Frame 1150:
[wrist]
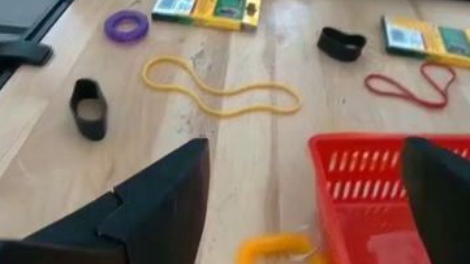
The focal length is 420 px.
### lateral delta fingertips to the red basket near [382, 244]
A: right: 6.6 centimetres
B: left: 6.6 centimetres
A

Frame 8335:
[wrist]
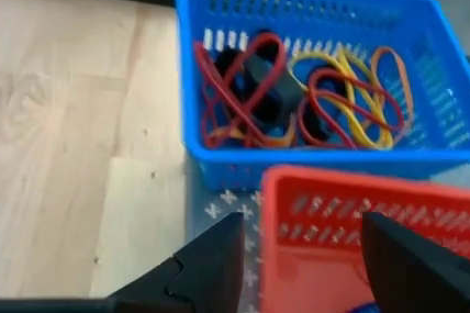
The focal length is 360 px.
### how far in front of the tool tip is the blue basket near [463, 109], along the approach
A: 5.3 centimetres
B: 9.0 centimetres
B

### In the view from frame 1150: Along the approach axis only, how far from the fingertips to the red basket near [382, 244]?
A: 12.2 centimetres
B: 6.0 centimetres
A

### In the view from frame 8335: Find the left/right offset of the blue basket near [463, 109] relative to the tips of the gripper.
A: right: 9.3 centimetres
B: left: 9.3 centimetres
A

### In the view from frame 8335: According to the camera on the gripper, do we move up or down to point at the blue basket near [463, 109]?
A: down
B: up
B

